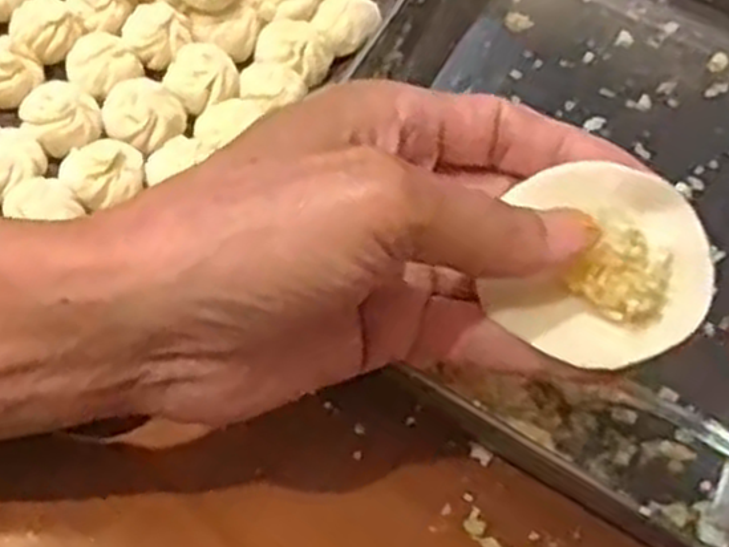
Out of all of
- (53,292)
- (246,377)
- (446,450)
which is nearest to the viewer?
(53,292)

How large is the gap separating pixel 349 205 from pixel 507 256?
5.1cm

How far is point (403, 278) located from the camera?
0.29 metres

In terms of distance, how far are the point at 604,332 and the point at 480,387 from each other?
0.202 feet

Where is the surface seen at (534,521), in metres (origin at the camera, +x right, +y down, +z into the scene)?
(0.052, 0.079, 0.348)

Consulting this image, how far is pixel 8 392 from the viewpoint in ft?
0.79

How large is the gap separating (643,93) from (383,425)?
19.2 centimetres

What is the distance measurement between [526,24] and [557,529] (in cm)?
21.4

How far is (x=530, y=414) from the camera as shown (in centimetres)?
35.3

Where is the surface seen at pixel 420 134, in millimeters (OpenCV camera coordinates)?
(14, -38, 278)

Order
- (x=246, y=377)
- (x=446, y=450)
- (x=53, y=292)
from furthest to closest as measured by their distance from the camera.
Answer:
(x=446, y=450) > (x=246, y=377) > (x=53, y=292)

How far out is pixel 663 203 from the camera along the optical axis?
295 millimetres

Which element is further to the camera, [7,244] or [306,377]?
[306,377]

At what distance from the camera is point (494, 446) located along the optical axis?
356 millimetres

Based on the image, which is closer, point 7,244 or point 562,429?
point 7,244

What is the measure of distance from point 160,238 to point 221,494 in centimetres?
12.4

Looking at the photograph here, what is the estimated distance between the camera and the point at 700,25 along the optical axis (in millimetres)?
468

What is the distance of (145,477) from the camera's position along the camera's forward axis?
1.060 ft

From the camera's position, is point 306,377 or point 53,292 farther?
point 306,377

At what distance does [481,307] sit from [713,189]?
177 millimetres

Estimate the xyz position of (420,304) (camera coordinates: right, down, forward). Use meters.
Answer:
(0.014, 0.008, 0.290)

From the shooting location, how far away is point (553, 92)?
43.5 centimetres

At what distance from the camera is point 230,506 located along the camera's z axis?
325 mm
